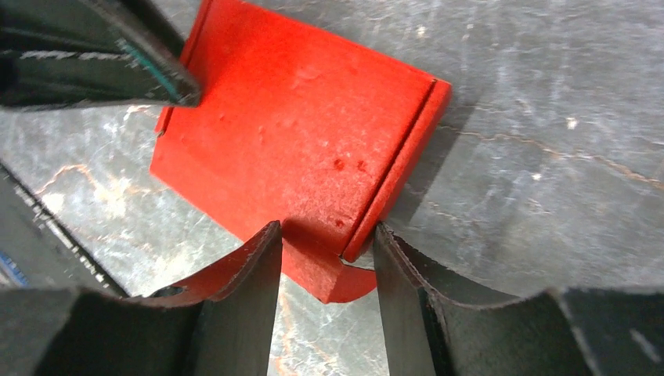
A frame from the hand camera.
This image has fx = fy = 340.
1. Quick one: depth of the red paper box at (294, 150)?
The camera is 15.0 cm from the red paper box.
2. left or right for the red paper box
Looks like left.
